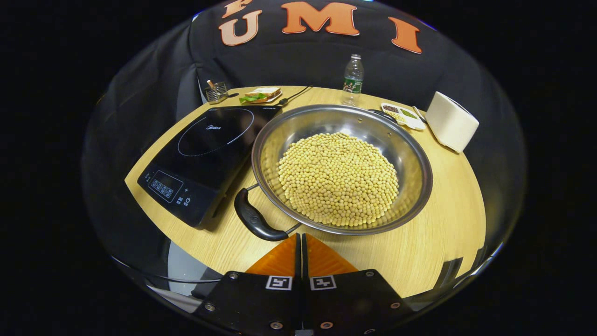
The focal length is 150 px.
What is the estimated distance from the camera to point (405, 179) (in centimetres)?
20.7

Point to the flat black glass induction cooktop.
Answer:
(205, 149)

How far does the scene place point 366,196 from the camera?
20.8 centimetres

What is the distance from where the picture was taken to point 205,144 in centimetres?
25.8

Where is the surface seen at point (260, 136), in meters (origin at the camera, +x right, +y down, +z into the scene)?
(-0.059, -0.062, 0.214)

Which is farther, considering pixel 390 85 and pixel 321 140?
pixel 390 85

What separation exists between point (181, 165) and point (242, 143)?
13.7 cm

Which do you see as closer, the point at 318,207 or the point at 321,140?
the point at 318,207

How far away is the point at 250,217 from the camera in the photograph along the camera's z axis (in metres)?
0.156

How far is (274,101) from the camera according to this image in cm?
48.9

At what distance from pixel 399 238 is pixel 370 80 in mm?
762

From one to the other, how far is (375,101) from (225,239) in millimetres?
696

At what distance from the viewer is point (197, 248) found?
163 millimetres

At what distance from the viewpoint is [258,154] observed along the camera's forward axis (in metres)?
0.197

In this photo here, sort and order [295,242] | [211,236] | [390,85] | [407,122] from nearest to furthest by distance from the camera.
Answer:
[295,242] → [211,236] → [407,122] → [390,85]

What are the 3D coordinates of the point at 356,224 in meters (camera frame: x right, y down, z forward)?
(0.076, 0.080, 0.178)

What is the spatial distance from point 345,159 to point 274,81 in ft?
2.406

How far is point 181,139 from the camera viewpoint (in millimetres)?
280
